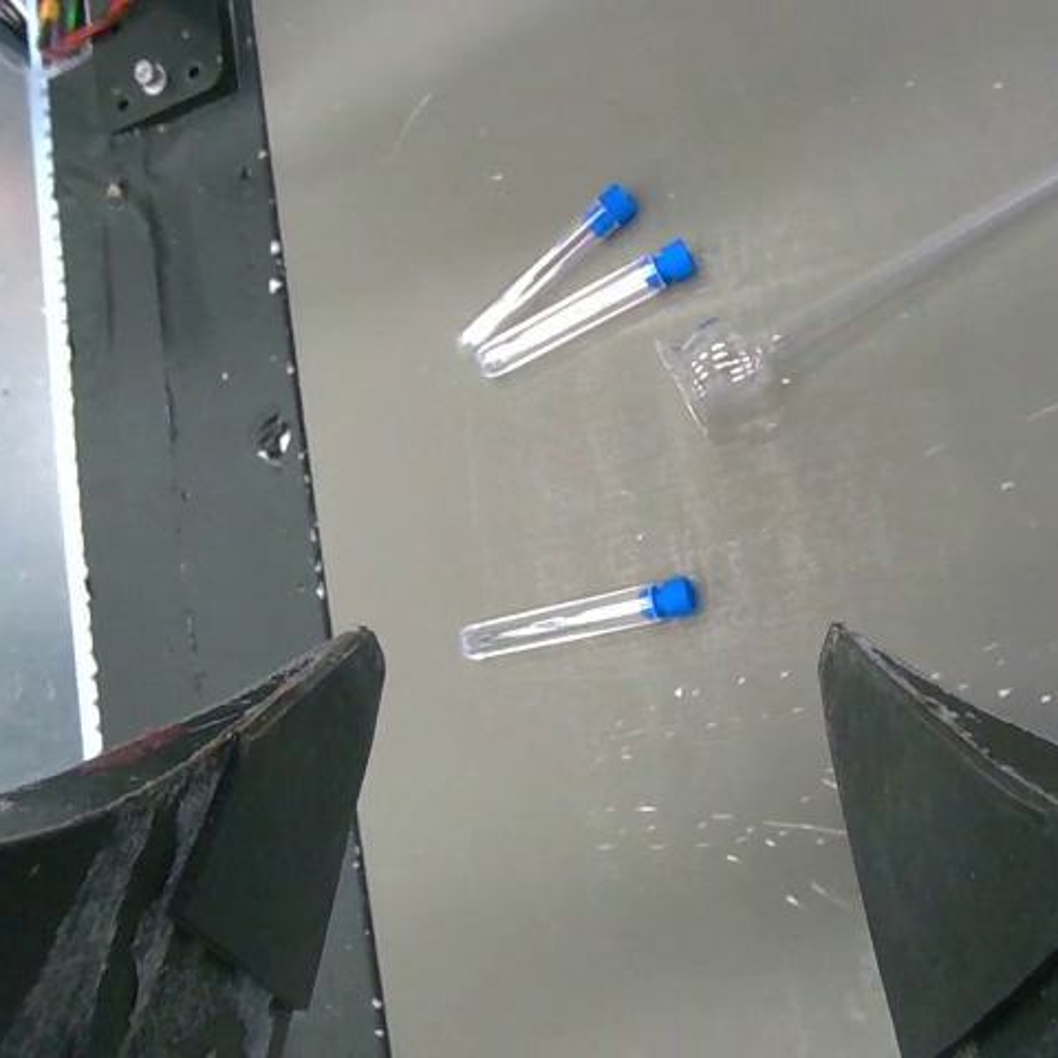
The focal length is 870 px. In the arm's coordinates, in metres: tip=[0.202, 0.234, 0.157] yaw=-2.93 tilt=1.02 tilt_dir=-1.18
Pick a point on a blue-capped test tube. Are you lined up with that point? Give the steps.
Blue-capped test tube: at (649, 605)
Where the gripper would land if lowered vertically: (730, 646)
Offset right in the picture ≈ -0.026 m
Offset up in the picture ≈ 0.014 m
Picture right, in the arm's axes = (cos(yaw), sin(yaw)) = (cos(-2.93), sin(-2.93)) = (-0.978, -0.210)
Picture up, in the arm's axes = (-sin(yaw), cos(yaw)) = (0.210, -0.978)
Move = offset right · picture right + offset up · picture up = -0.026 · (-0.978, -0.210) + 0.014 · (0.210, -0.978) = (0.028, -0.008) m
Target = tip + move = (0.202, 0.234) + (0.028, -0.008) = (0.230, 0.226) m
Length of the move = √(0.028² + (-0.008)²) = 0.029 m
Lined up (within 0.02 m)? 0.029 ≥ 0.02, so no
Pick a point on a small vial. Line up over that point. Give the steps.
Small vial: at (633, 285)
Where the gripper would land if lowered vertically: (730, 646)
Offset right in the picture ≈ -0.032 m
Offset up in the picture ≈ 0.128 m
Picture right, in the arm's axes = (cos(yaw), sin(yaw)) = (cos(-2.93), sin(-2.93)) = (-0.978, -0.210)
Picture up, in the arm's axes = (-sin(yaw), cos(yaw)) = (0.210, -0.978)
Move = offset right · picture right + offset up · picture up = -0.032 · (-0.978, -0.210) + 0.128 · (0.210, -0.978) = (0.058, -0.118) m
Target = tip + move = (0.202, 0.234) + (0.058, -0.118) = (0.260, 0.116) m
Length of the move = √(0.058² + (-0.118)²) = 0.131 m
Lined up to begin with (within 0.02 m)? 0.131 ≥ 0.02, so no
